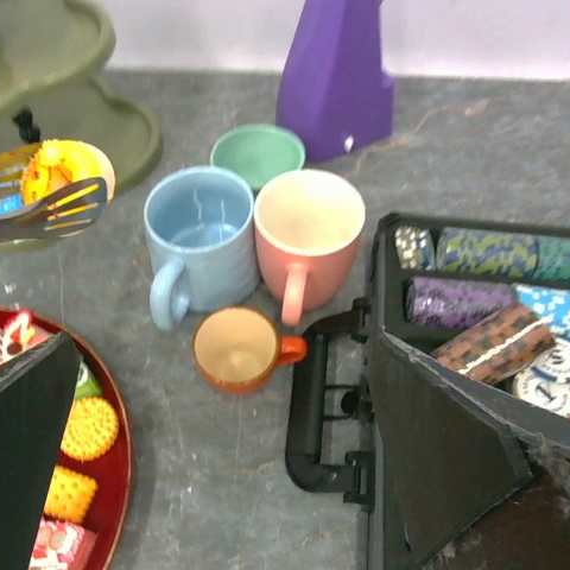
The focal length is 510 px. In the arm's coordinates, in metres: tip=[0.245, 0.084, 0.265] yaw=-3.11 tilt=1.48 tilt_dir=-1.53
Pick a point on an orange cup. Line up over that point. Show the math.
Orange cup: pixel (240, 344)
Where the gripper would land: (252, 512)
Offset right in the image ≈ -0.005 m
Offset up in the image ≈ 0.107 m
Image right, in the arm's axes = (cos(yaw), sin(yaw)) = (cos(-3.11), sin(-3.11)) = (-1.000, -0.032)
Image up, in the arm's axes = (-sin(yaw), cos(yaw)) = (0.032, -1.000)
Move = offset right × image right + offset up × image up = -0.005 × (-1.000, -0.032) + 0.107 × (0.032, -1.000) = (0.008, -0.107) m
New position = tip + move = (0.245, 0.084) + (0.008, -0.107) = (0.253, -0.023) m
Length of the move = √(0.008² + (-0.107)²) = 0.107 m
Lined up already (within 0.02 m)? 0.107 ≥ 0.02, so no
